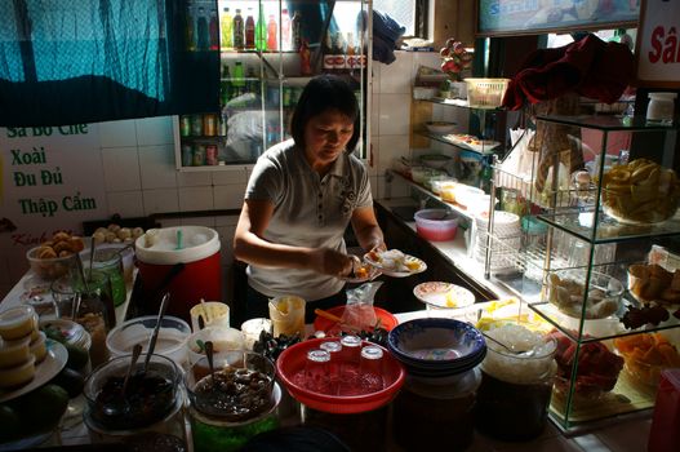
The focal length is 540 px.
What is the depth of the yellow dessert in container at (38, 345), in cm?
130.8
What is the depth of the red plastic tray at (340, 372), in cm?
129.0
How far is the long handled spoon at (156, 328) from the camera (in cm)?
138.0
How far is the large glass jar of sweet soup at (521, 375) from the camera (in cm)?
142.9
